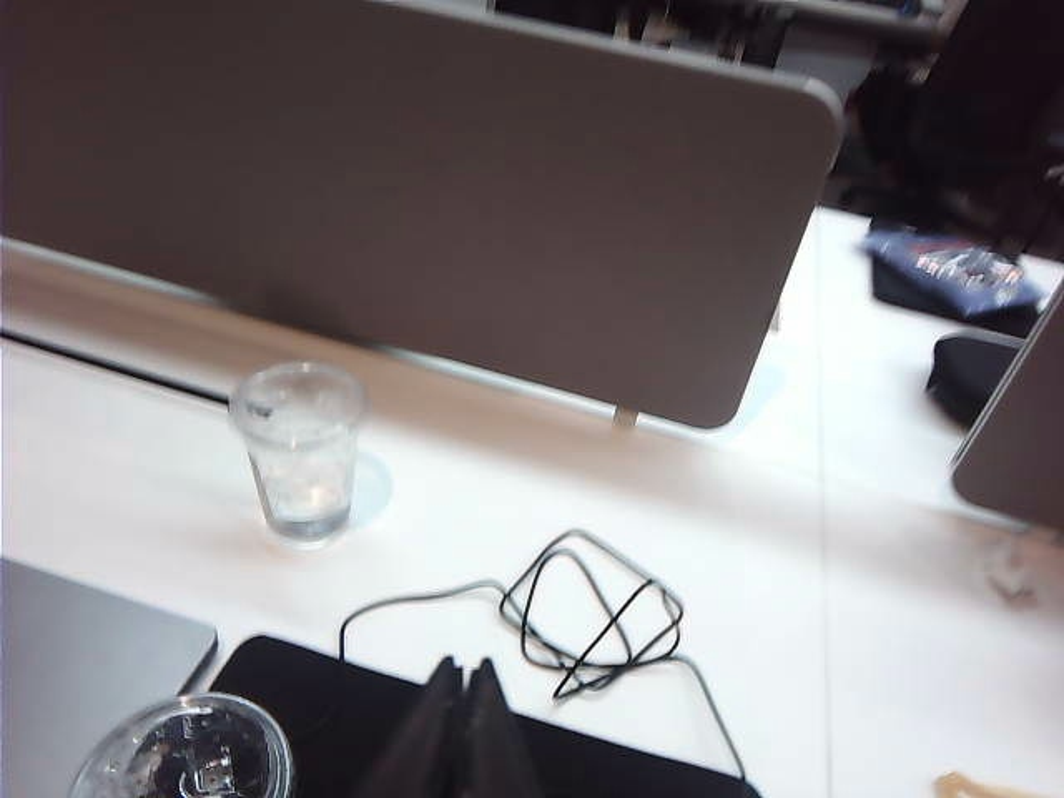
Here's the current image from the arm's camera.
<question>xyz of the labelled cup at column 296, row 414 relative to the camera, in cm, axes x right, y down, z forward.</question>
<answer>(-17.6, 1.3, 54.4)</answer>
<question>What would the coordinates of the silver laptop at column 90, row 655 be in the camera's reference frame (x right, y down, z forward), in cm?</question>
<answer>(-28.8, 16.6, 48.5)</answer>
